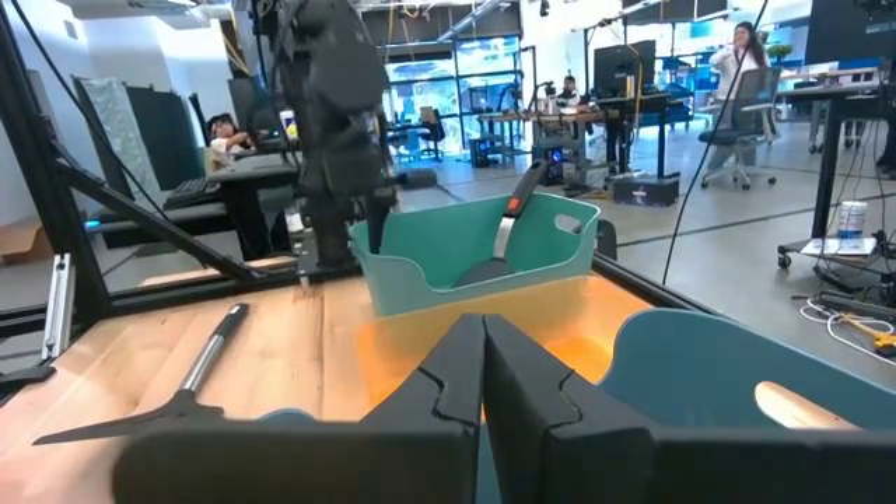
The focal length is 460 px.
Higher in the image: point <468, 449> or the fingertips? The fingertips
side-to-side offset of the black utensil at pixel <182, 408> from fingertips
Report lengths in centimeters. Left 25.9 cm
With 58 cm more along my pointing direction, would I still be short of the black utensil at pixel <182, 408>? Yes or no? No
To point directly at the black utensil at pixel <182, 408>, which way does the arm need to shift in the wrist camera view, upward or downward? Down
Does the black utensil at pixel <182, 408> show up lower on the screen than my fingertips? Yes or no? Yes
